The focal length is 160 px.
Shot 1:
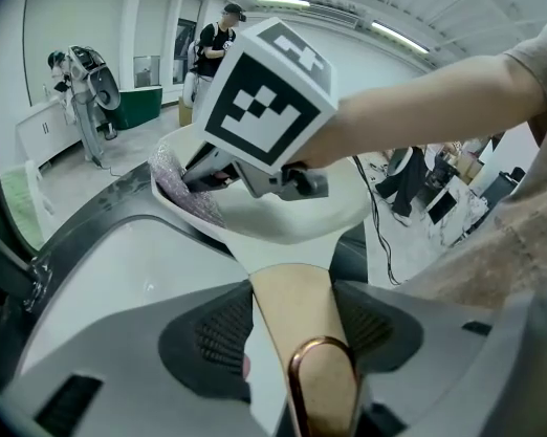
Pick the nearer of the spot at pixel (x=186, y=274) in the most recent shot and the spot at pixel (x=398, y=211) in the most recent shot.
the spot at pixel (x=186, y=274) in the most recent shot
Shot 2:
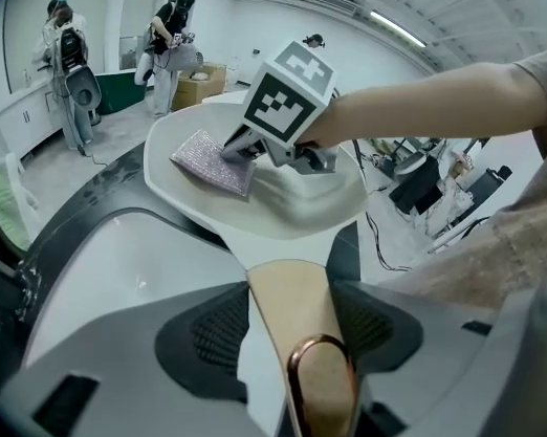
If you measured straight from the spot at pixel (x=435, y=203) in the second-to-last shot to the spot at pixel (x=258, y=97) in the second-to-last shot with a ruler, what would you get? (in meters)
~2.69 metres
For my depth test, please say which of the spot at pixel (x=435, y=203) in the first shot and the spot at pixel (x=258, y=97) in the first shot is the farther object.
the spot at pixel (x=435, y=203) in the first shot
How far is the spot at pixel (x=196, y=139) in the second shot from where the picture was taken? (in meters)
~0.24 metres
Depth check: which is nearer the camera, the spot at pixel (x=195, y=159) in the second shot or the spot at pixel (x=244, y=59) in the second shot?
the spot at pixel (x=195, y=159) in the second shot
